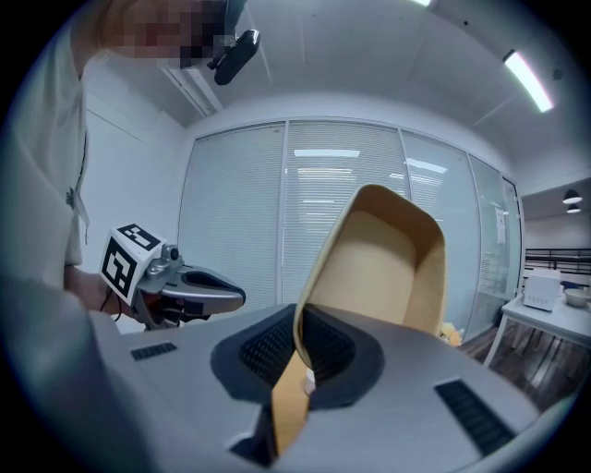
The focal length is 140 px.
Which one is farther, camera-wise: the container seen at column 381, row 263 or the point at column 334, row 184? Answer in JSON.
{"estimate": "point at column 334, row 184"}
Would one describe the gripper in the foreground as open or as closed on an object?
Closed on an object
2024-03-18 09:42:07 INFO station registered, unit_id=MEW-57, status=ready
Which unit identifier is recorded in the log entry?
MEW-57
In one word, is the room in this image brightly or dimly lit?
Brightly
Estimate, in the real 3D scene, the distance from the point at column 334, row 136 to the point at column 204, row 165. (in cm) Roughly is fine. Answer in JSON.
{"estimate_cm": 123}
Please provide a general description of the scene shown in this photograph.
The photograph is a wide-angle view of an indoor room with glass partitions and white walls, seen from just behind a grey gripper. A tan, open container with rounded corners is tilted in front of the gripper's dark pads. A person stands on the left beside a second grey device bearing black-and-white markers, and a white table with items on it is visible on the right.
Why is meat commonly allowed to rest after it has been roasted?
Resting allows the juices to redistribute, so that less liquid is lost when the meat is carved.
